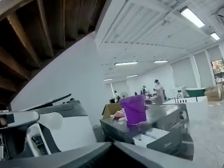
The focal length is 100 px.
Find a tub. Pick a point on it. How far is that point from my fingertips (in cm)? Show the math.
Where the fingertips would meet: at (109, 139), depth ≈ 10.7 cm
Tub: at (133, 109), depth ≈ 58.4 cm
Forward = object depth - fingertip depth = 58.4 - 10.7 = 47.7 cm
Right of the fingertips ≈ 11.8 cm
Down from the fingertips ≈ 4.5 cm
Straight-line distance = sqrt(forward^2 + right^2 + down^2) = sqrt(47.7^2 + 11.8^2 + 4.5^2) = 49.3 cm
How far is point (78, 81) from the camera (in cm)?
179.7
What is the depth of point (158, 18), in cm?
202.1
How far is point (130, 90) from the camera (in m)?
5.591
